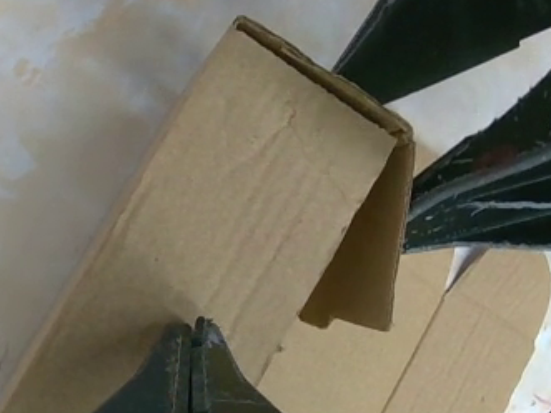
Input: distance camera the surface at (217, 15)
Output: 247 mm.
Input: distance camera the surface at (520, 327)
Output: 300 mm.
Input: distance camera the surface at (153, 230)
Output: 147 mm.
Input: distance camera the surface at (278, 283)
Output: 155 mm.
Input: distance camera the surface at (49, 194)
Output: 222 mm.
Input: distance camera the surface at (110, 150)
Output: 231 mm.
